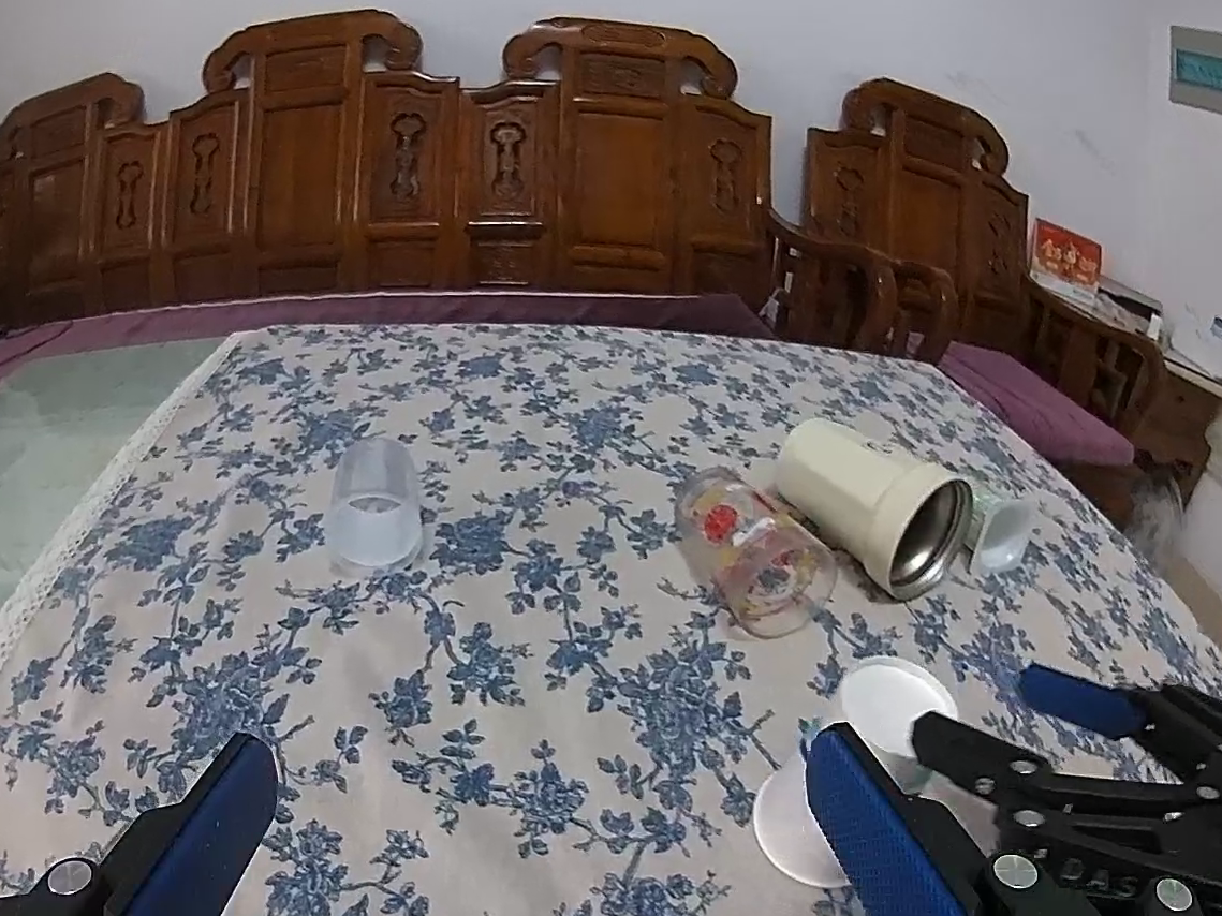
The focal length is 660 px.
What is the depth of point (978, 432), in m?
0.66
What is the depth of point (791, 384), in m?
0.70
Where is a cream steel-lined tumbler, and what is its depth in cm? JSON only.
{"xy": [879, 507], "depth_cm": 37.6}
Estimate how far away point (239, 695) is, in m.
0.31
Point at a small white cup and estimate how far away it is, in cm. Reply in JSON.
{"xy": [1004, 534], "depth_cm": 42.5}
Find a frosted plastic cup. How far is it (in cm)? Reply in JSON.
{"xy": [377, 518], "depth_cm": 38.8}
